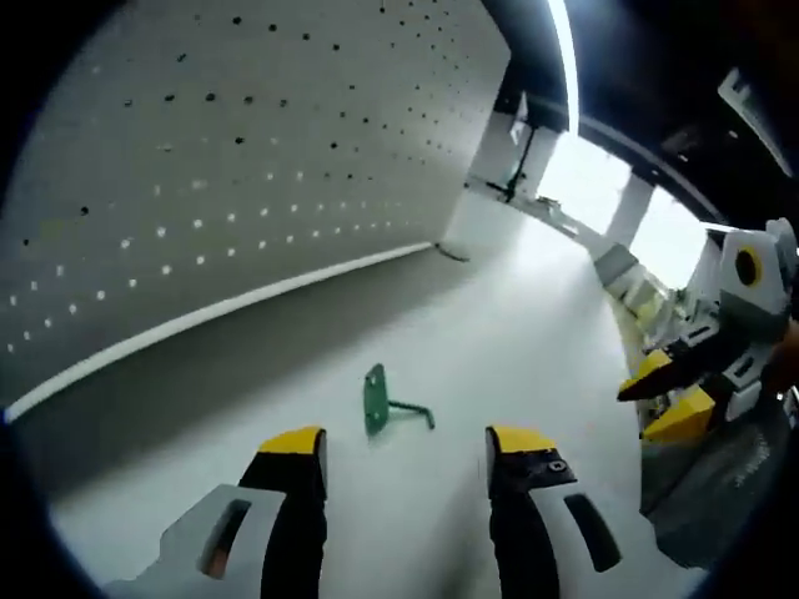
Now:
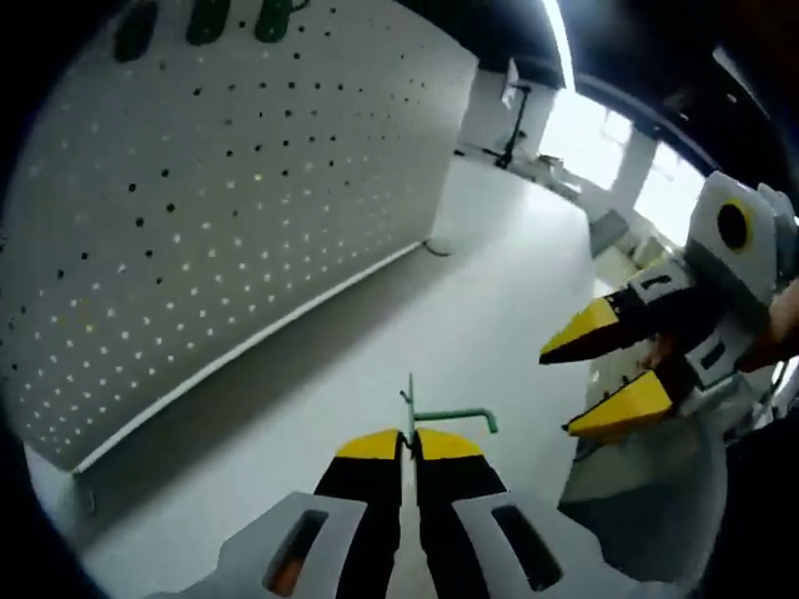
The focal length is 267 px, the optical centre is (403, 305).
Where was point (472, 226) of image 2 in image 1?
[485, 240]
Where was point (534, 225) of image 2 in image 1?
[545, 251]
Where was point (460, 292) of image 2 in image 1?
[483, 298]
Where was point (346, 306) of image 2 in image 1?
[335, 292]
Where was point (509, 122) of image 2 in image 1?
[514, 161]
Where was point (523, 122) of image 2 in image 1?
[526, 164]
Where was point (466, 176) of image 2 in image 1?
[473, 202]
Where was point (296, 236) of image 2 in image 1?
[282, 163]
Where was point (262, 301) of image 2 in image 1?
[214, 252]
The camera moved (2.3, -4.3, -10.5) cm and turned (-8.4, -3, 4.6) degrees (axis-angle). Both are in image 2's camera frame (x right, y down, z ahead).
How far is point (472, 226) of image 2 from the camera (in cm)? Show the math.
In image 1: (485, 240)
Lens distortion: small
Corrected for the turn = (485, 240) rotated by (8.4, 3, -4.6) degrees = (498, 188)
Shift in y = 188 - 226 = -38 px
Pixels from centre = 188 - 305 = -117 px
Depth = (focal length · move down - pixels from centre · move ahead) / shift = (267 · (-4.3) - (-117) · (-10.5)) / (-38) = (-1148.1 - 1228.5) / (-38) = -2376.6 / (-38) = 62.5 cm
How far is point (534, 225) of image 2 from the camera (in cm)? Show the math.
In image 1: (545, 251)
Lens distortion: too large to triangulate
Estimated depth ≈ 77.9 cm
